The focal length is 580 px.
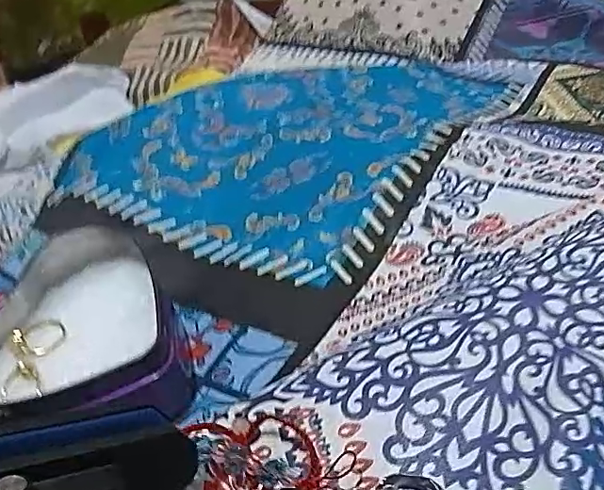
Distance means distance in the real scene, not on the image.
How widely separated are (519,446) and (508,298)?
1.88 inches

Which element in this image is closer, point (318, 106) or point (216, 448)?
point (216, 448)

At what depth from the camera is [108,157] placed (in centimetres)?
33.2

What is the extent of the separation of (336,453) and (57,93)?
0.94 metres

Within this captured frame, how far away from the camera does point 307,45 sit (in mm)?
588

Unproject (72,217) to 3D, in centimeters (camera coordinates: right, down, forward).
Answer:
(-12.8, -2.0, 30.7)

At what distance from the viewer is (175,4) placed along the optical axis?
1.77 metres

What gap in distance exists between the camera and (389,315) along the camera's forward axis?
0.714ft

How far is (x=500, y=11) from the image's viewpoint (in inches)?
21.50

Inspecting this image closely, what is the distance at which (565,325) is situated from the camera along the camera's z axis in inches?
5.87

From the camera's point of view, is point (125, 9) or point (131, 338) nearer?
point (131, 338)

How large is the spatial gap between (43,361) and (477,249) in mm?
179

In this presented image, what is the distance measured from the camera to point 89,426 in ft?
0.44

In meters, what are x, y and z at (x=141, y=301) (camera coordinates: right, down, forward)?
(-0.064, 0.020, 0.226)

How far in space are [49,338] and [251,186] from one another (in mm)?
133

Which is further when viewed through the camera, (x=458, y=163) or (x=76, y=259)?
(x=458, y=163)

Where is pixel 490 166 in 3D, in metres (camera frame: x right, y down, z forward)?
(0.091, -0.041, 0.276)

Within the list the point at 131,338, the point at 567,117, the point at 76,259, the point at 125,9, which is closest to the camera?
the point at 131,338

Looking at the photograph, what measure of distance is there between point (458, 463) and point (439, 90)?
0.32 m

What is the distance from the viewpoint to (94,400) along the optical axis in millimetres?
185

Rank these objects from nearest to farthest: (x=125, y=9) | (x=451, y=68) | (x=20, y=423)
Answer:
(x=20, y=423) < (x=451, y=68) < (x=125, y=9)

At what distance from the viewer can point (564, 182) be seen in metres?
0.25

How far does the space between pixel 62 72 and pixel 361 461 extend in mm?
1014
